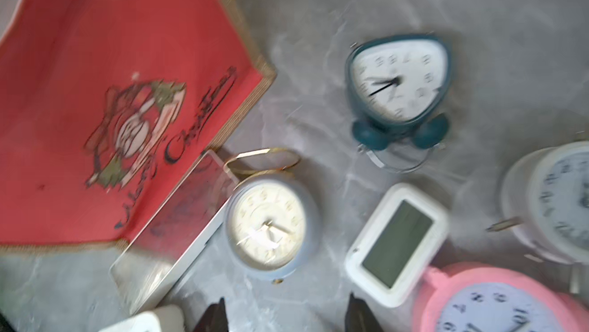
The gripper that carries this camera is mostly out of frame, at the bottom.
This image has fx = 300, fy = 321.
the teal alarm clock left/right of gripper: right
wrist-cam vertical offset from the tool axis to the teal alarm clock (millimetres): up: 26
